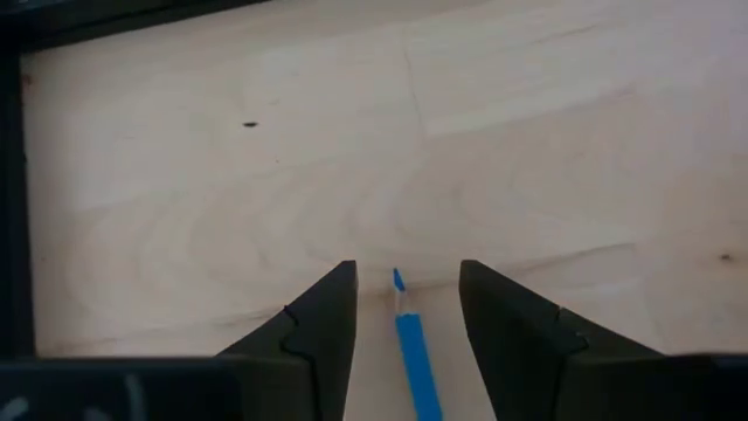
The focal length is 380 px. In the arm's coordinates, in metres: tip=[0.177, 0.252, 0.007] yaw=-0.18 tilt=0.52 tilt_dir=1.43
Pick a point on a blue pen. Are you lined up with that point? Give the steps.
Blue pen: at (410, 351)
Where the gripper would land: (409, 279)
Error right in the image ≈ 0.000 m
Error up in the image ≈ -0.022 m
Image right, in the arm's axes = (cos(yaw), sin(yaw)) = (cos(-0.18), sin(-0.18)) = (0.984, -0.179)
Image up, in the arm's axes = (-sin(yaw), cos(yaw)) = (0.179, 0.984)
Move = error right × image right + error up × image up = 0.000 × (0.984, -0.179) + (-0.022) × (0.179, 0.984) = (-0.004, -0.022) m
Target = tip + move = (0.177, 0.252) + (-0.004, -0.022) = (0.173, 0.230) m
Length of the move = √((-0.004)² + (-0.022)²) = 0.022 m
Lined up (within 0.02 m)? 0.022 ≥ 0.02, so no
